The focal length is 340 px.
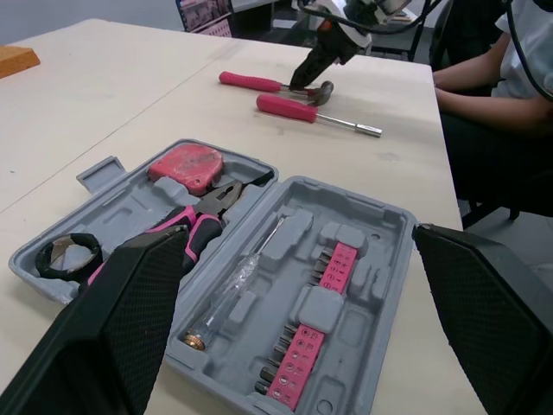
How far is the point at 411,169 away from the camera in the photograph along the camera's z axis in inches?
14.86

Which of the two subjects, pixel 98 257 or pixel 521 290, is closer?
pixel 521 290

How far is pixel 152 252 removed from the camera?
0.245ft

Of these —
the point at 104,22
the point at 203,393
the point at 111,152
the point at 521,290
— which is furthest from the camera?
the point at 104,22

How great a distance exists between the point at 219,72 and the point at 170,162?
0.317 metres

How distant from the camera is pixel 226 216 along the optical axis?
10.83 inches

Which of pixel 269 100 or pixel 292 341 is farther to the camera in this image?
pixel 269 100

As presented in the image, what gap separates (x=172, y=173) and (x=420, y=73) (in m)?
0.583

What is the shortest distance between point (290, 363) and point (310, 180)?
0.168 m

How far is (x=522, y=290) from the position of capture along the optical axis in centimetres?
6.1

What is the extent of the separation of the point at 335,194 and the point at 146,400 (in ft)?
0.817

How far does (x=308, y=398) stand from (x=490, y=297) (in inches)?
5.65

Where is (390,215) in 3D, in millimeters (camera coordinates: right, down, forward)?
(96, 8, 288)

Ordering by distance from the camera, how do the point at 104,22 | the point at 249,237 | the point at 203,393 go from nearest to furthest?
the point at 203,393
the point at 249,237
the point at 104,22

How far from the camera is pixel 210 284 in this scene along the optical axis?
222 millimetres

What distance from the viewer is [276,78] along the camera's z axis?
561mm

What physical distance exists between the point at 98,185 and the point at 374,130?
1.048 feet

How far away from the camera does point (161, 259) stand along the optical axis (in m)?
0.080

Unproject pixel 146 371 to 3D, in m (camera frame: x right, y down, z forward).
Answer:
(-0.027, 0.035, 0.071)

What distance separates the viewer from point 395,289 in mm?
230

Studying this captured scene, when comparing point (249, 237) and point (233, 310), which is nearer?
point (233, 310)

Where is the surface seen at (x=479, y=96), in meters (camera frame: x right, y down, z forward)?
(0.558, -0.301, 0.926)

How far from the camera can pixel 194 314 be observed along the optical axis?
0.206 m
